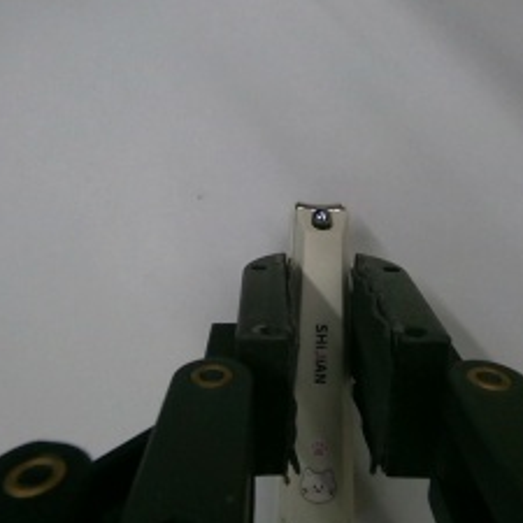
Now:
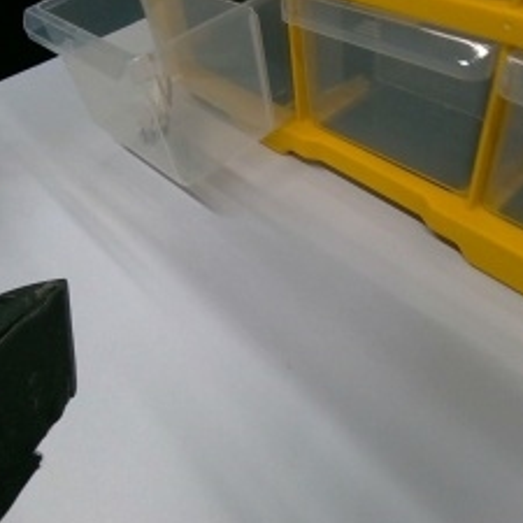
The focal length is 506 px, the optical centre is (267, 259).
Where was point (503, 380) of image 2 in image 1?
out of view
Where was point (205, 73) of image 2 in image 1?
out of view
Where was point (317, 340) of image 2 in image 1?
out of view
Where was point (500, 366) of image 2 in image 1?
out of view
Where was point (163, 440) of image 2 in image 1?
hidden
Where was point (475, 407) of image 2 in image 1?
out of view
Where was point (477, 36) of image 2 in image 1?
out of view
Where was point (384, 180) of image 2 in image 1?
out of view
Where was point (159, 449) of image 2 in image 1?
hidden
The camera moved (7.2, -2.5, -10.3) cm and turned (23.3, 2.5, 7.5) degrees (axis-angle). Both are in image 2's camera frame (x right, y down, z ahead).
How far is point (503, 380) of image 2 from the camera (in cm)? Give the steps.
Match in image 1: out of view, so can't triangulate
Estimated depth ~ 20.9 cm
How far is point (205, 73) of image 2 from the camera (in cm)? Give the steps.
Match in image 1: out of view, so can't triangulate
Estimated depth ~ 25.3 cm
